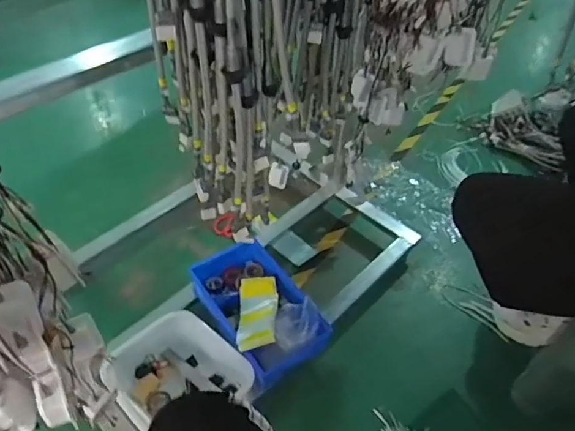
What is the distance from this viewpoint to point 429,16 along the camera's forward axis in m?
1.037

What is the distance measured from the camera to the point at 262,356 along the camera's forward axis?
3.603ft

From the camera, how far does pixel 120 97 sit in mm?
2301

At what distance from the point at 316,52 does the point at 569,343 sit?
817 millimetres

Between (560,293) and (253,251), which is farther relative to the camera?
(253,251)

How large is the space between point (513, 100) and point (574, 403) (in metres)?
1.322

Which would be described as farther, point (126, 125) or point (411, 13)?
point (126, 125)

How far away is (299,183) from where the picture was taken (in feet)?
5.449

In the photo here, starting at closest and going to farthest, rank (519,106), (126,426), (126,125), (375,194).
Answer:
(126,426) → (375,194) → (519,106) → (126,125)

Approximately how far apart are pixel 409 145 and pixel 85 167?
1.676 meters

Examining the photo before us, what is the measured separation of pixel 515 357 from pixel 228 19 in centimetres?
114.3

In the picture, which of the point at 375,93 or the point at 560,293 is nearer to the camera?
the point at 560,293

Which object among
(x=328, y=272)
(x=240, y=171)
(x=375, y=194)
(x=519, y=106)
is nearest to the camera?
(x=240, y=171)

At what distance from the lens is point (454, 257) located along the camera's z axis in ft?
5.104

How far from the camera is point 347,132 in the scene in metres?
1.406

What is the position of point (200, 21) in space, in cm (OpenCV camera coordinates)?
(-10.0, -22.4, 56.5)

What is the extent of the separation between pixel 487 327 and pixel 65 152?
2.189m

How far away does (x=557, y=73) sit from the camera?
0.882 m

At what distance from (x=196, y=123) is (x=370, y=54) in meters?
0.622

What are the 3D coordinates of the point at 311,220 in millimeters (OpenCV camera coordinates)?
(81, 15, 1607)

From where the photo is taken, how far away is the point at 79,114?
7.936 ft

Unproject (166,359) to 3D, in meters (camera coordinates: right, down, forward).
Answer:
(-0.296, 0.354, 1.203)

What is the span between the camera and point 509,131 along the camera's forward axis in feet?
6.440
